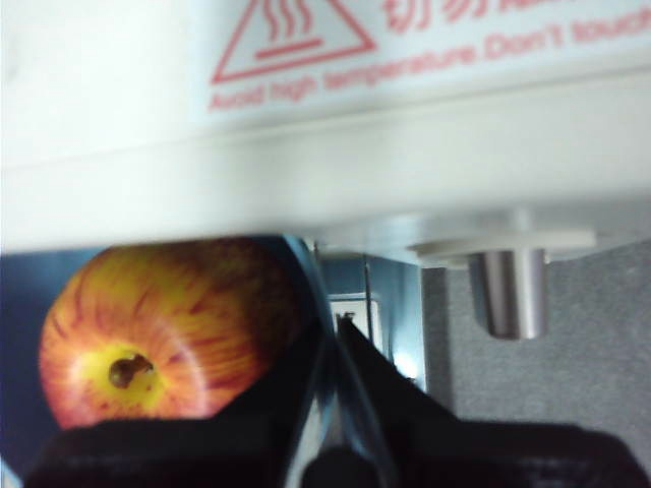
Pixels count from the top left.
Looking through the camera, the point at <498, 281> is about 0.084 meters away.
From the viewpoint of this photo, the point at <144, 404> is 0.113 meters away.
Out of the point at <349, 432> and the point at <628, 386>, the one further from the camera is the point at <628, 386>.
